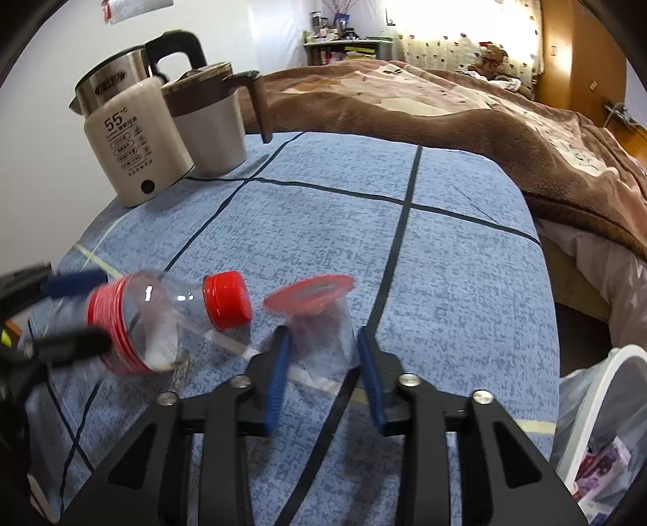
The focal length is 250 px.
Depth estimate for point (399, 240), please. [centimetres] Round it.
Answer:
About 17 cm from the camera.
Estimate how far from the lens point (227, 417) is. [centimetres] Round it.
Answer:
Roughly 6 cm from the viewpoint.
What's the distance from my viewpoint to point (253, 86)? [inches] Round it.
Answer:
8 in.
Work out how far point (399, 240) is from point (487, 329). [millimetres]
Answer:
~86 mm
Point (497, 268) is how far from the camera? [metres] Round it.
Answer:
It's about 0.15 m away.
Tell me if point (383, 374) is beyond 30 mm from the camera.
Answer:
yes
